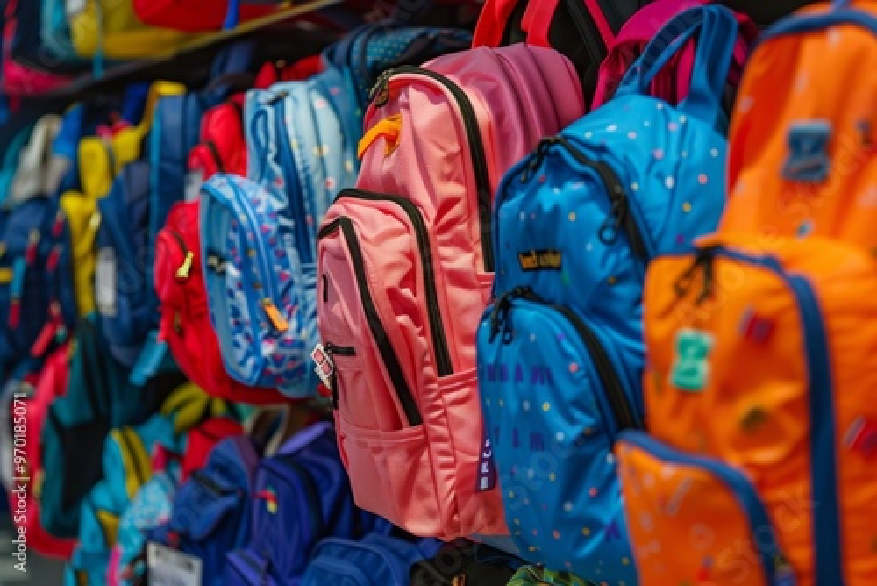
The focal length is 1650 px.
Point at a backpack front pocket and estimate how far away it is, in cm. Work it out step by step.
Position in the image: (381, 311)
Endpoints: (370, 202), (395, 428)
Span in pixels = sqrt((395 - 370)**2 + (428 - 202)**2) = 227 px
Physical span ~ 19.3 cm
Depth = focal length * physical span / span in pixels = 1650 * 19.3 / 227 = 140.3 cm
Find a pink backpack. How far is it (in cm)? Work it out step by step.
Position in the image: (428, 279)
Endpoints: (390, 518), (463, 51)
Span in pixels = sqrt((463 - 390)**2 + (518 - 51)**2) = 473 px
Physical span ~ 40.3 cm
Depth = focal length * physical span / span in pixels = 1650 * 40.3 / 473 = 140.6 cm
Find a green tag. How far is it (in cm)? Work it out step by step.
Position in the image: (691, 360)
Endpoints: (688, 390), (695, 330)
Span in pixels = sqrt((695 - 688)**2 + (390 - 330)**2) = 60 px
Physical span ~ 4.1 cm
Depth = focal length * physical span / span in pixels = 1650 * 4.1 / 60 = 112.7 cm
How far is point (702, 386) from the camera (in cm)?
111.6
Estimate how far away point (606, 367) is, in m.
1.234
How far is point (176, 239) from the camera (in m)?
1.791
